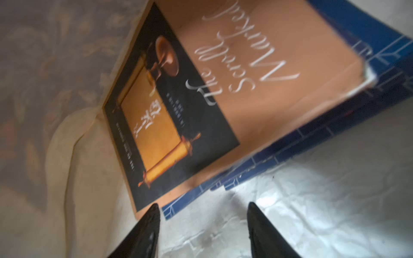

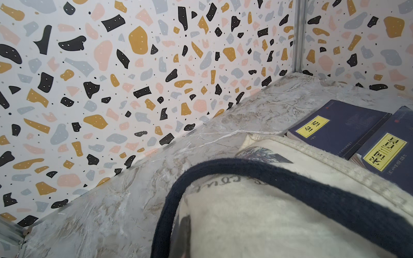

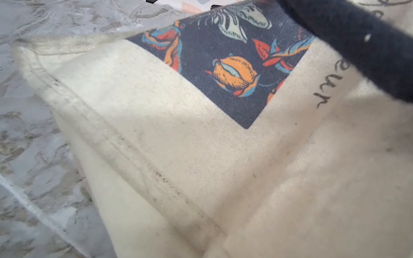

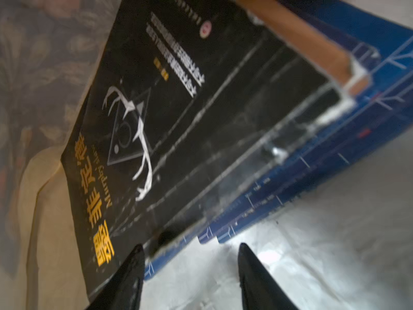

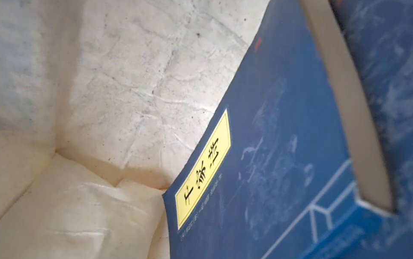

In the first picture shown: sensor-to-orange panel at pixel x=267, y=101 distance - 8.0 cm
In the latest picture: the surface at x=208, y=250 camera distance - 13.2 cm
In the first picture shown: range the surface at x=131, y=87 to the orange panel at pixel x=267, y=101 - 12.9 cm
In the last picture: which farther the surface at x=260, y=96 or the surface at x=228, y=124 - The surface at x=228, y=124
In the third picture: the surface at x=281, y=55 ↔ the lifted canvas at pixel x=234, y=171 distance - 7.9 cm
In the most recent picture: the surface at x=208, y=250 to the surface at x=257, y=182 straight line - 4.7 cm
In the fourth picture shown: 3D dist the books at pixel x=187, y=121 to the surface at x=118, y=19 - 10.2 cm
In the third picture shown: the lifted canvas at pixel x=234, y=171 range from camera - 11.7 cm
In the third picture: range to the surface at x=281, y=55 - 14.3 cm
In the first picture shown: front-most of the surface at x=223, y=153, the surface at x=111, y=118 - The surface at x=223, y=153
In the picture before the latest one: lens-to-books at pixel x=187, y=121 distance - 8.6 cm
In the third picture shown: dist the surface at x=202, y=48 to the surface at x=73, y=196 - 18.0 cm
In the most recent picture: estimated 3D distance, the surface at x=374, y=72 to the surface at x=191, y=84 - 11.4 cm
